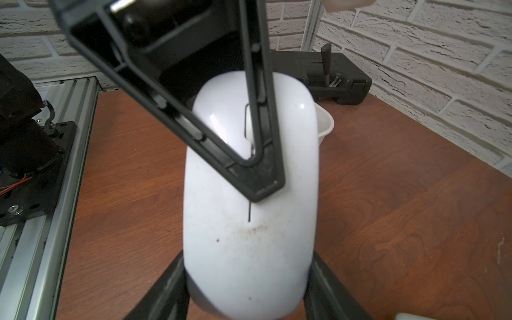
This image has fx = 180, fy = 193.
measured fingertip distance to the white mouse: 3 cm
